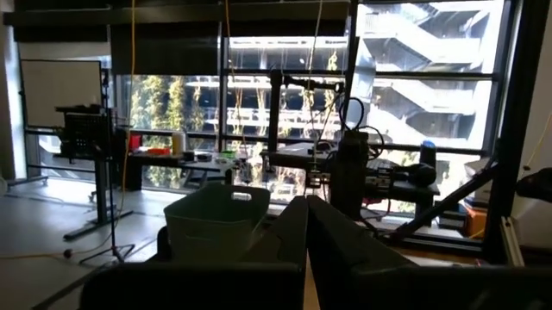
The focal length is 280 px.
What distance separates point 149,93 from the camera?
365.6cm

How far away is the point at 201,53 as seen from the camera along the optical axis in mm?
3344

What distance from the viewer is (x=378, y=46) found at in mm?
3127

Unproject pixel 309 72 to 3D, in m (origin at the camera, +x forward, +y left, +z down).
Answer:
(3.117, -0.342, -0.950)

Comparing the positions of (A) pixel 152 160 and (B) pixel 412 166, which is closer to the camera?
(B) pixel 412 166

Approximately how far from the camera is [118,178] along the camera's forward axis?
3065 millimetres

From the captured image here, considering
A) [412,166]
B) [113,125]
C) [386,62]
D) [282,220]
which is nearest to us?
[282,220]

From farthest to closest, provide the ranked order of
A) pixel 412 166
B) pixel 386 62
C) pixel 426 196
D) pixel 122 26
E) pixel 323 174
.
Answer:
pixel 122 26 > pixel 386 62 > pixel 412 166 > pixel 426 196 > pixel 323 174

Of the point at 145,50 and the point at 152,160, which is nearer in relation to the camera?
the point at 152,160

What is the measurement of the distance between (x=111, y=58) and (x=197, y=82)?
1191mm

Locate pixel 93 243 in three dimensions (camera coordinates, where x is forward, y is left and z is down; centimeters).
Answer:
(238.3, 159.4, 73.9)

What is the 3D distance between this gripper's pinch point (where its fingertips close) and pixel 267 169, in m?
1.278

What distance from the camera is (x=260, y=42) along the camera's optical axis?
318.9 cm

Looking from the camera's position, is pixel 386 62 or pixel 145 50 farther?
pixel 145 50

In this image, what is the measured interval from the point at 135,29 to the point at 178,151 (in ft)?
6.948

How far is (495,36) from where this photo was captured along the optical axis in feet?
9.380

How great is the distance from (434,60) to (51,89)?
4707mm

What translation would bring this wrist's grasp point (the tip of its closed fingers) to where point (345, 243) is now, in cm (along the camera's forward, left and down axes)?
(-4.2, -0.6, 0.2)

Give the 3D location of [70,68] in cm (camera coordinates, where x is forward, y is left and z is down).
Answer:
(349.8, 263.8, -113.3)

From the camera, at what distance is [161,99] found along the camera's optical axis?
11.922 ft

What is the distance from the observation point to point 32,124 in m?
3.743

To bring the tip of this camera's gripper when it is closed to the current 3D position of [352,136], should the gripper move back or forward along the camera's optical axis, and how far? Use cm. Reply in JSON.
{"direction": "forward", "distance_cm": 53.7}

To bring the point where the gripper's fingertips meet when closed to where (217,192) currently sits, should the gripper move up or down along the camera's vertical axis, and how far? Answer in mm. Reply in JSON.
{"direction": "down", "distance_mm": 77}

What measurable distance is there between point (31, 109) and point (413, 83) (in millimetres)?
4891

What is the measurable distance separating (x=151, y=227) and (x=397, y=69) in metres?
3.100

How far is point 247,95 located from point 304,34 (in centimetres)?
95.6

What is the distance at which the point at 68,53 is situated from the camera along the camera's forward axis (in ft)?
12.140
